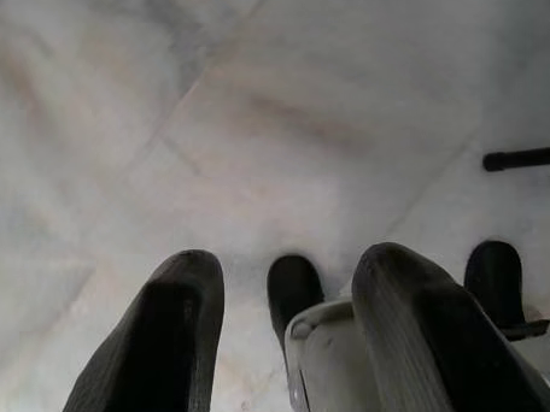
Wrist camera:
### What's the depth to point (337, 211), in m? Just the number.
0.659

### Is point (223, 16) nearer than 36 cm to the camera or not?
No.

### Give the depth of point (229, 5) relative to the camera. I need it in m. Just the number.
0.667

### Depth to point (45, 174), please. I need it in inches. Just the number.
26.0

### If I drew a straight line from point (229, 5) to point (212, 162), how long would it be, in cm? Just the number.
21.0

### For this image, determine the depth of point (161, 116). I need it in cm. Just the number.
66.2

